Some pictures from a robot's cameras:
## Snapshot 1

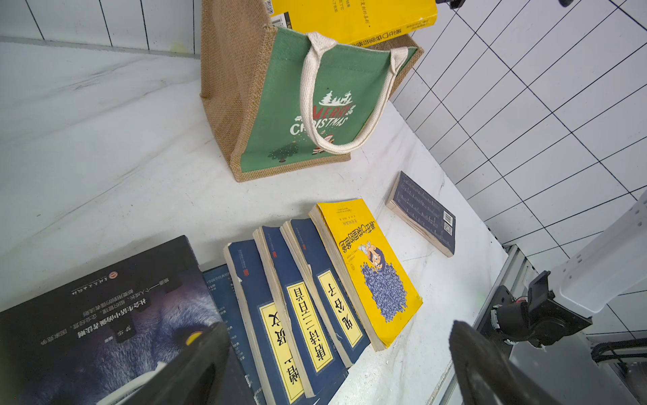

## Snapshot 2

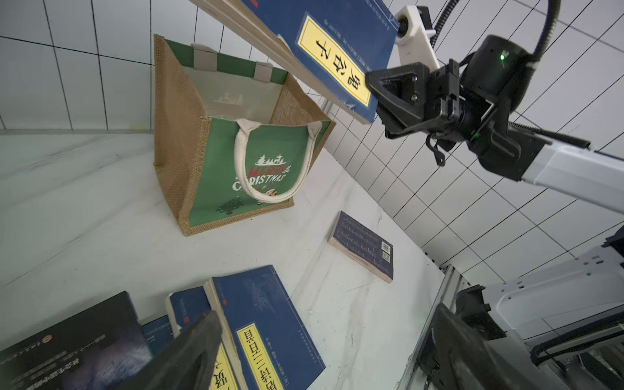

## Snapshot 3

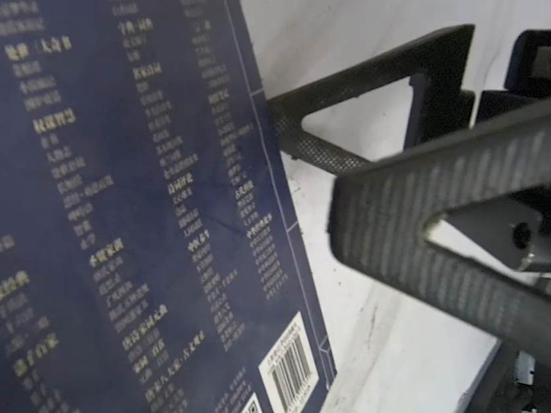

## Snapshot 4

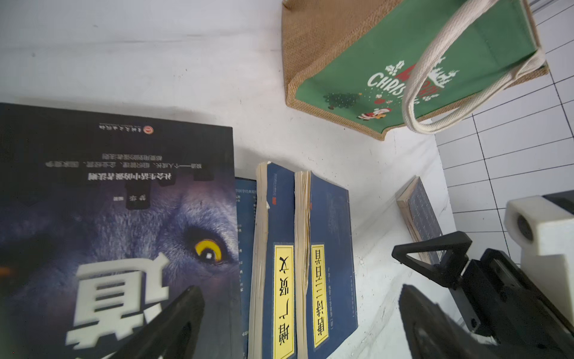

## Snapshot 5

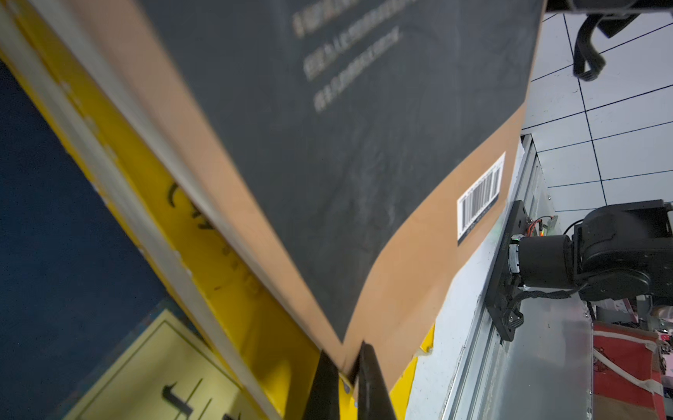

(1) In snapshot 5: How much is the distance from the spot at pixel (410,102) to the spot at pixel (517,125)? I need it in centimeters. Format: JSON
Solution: {"estimate_cm": 10.6}
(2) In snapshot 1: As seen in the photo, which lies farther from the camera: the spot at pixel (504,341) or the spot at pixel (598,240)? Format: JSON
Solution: {"estimate": "spot at pixel (504,341)"}
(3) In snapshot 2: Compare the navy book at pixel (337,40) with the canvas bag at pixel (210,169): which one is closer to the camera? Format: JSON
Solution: {"estimate": "navy book"}
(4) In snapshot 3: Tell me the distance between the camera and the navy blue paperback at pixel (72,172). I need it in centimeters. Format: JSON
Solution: {"estimate_cm": 9.0}
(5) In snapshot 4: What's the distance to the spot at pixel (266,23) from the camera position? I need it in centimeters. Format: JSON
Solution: {"estimate_cm": 30.7}
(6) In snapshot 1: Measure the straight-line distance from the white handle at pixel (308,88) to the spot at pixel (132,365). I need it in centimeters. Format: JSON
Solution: {"estimate_cm": 28.2}
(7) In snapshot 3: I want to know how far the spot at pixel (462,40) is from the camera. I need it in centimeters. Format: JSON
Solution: {"estimate_cm": 18.4}
